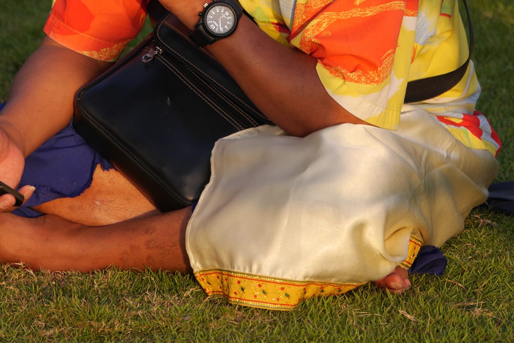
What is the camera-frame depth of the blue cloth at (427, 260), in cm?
506.6
